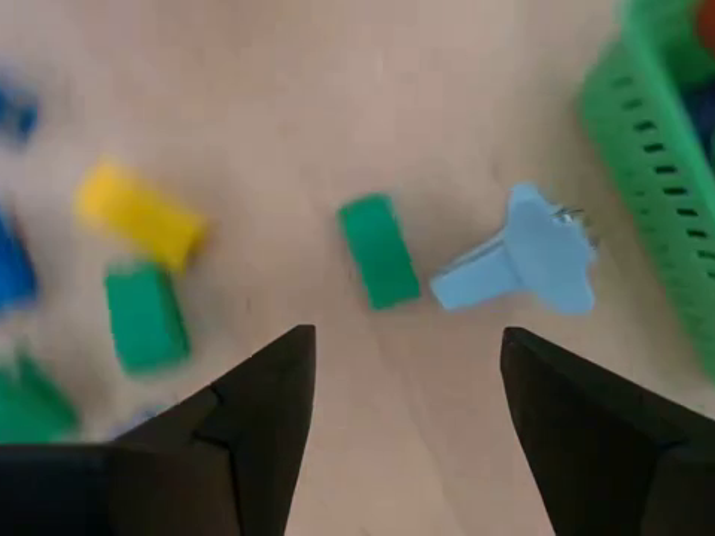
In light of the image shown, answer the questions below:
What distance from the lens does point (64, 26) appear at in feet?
0.55

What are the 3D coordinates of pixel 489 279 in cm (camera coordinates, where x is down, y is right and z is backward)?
(0.3, 4.1, -14.9)

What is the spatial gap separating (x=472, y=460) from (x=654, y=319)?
0.09 m

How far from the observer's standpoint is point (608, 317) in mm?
180

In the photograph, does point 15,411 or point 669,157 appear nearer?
point 669,157

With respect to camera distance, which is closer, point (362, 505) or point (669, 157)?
point (669, 157)

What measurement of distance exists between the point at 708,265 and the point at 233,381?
0.14 meters

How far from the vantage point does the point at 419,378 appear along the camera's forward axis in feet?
0.58

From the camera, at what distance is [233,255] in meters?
0.17

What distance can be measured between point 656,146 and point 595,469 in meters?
0.11

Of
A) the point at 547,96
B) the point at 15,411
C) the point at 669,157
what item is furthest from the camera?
the point at 547,96

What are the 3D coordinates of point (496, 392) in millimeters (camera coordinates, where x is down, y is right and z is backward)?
(47, 52, -180)

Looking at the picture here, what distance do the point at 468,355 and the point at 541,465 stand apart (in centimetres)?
9.3

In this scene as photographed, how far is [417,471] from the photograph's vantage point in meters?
0.18

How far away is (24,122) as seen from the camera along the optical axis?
0.17m

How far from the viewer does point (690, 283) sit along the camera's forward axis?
6.17 inches

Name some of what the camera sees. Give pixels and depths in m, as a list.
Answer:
- pale claw-shaped stapler remover (520,271): 0.139 m
- basket (669,209): 0.146 m

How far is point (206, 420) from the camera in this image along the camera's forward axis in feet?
0.21
